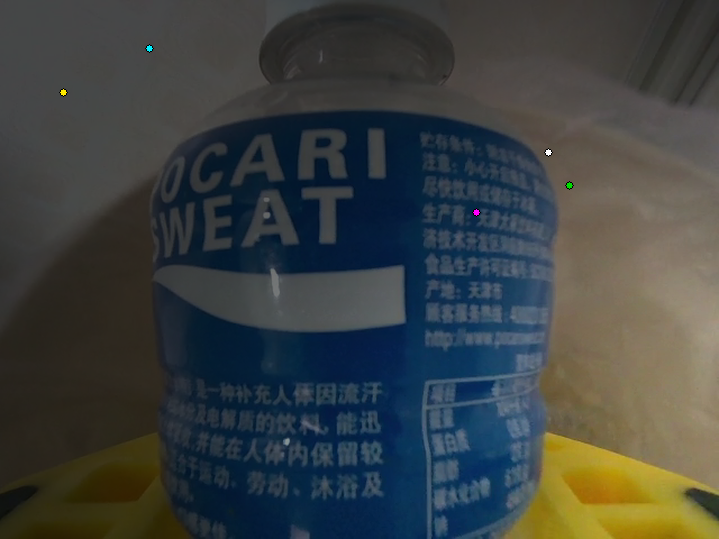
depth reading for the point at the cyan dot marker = 22.7 centimeters.
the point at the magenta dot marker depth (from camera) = 5.9 centimeters.
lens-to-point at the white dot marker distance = 16.9 centimeters.
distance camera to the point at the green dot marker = 17.0 centimeters.
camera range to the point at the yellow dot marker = 23.4 centimeters.
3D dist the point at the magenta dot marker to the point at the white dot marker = 13.0 centimeters.
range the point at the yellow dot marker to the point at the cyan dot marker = 5.4 centimeters.
